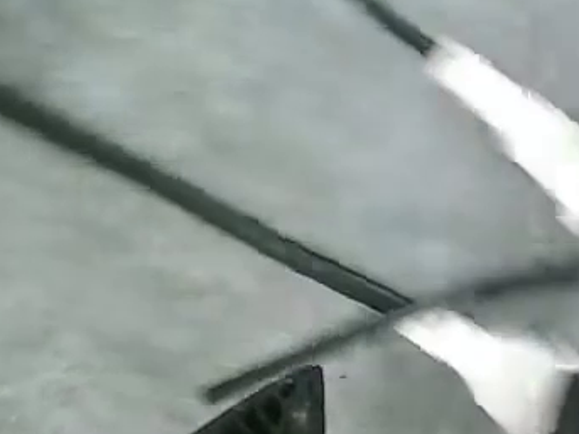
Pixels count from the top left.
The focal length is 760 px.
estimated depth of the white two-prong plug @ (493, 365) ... 154mm
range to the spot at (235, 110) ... 147mm
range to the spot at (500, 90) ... 145mm
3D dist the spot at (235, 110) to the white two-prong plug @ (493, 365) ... 73mm
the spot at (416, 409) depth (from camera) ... 170mm
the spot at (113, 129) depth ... 148mm
